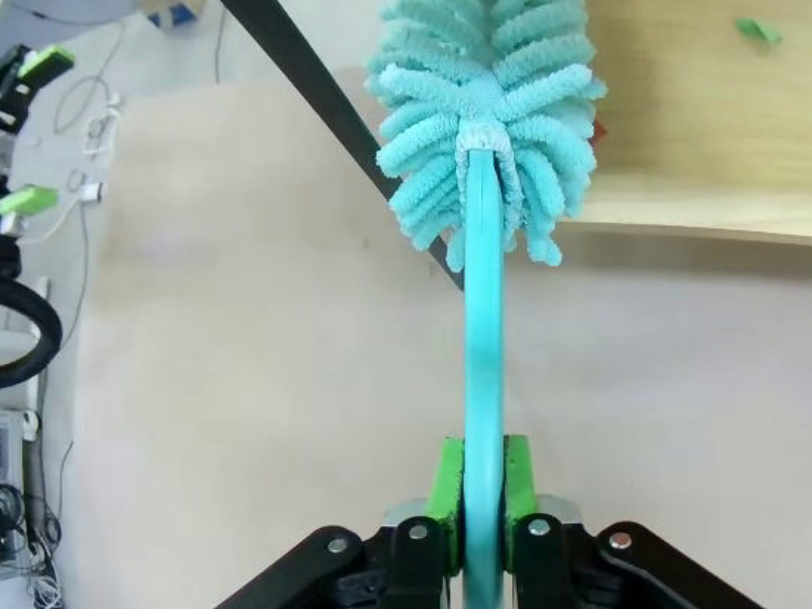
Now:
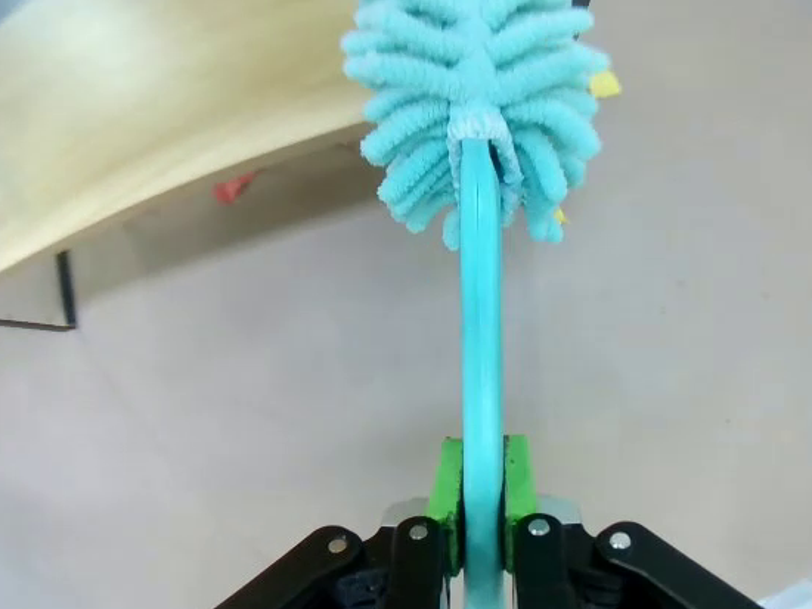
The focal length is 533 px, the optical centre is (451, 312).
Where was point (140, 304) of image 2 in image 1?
[573, 295]
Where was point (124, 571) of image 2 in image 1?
hidden
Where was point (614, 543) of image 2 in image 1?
on the gripper
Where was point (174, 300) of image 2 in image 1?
[617, 305]
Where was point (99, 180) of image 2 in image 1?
[765, 190]
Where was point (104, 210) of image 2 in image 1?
[772, 224]
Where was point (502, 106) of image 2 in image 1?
moved
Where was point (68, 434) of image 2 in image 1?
[416, 403]
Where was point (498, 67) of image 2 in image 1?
moved
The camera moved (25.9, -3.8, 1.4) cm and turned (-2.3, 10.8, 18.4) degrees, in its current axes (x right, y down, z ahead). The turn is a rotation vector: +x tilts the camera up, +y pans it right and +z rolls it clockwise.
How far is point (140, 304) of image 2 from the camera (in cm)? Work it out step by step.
In image 1: (573, 295)
Lens distortion: too large to triangulate
Depth ≈ 38.3 cm
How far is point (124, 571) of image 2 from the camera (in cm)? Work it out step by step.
In image 1: hidden, so can't triangulate
Depth ≈ 36.8 cm
